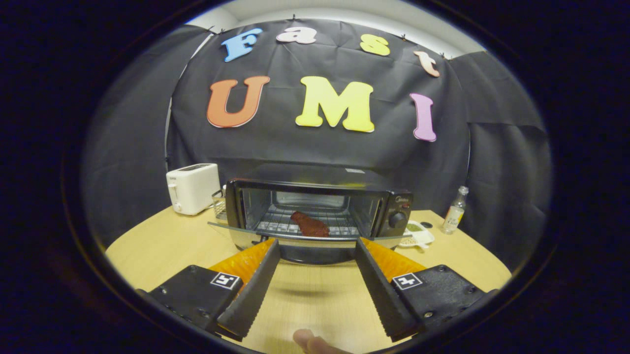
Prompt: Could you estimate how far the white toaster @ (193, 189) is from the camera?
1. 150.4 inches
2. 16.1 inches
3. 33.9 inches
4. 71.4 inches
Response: 2.

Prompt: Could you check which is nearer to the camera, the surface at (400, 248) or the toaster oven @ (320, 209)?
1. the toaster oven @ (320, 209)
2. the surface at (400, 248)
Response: 2.

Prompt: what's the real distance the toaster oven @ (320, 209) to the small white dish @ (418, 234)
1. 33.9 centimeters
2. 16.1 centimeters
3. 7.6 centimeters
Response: 1.

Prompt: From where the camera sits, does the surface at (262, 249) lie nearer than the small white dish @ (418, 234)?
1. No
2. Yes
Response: 2.

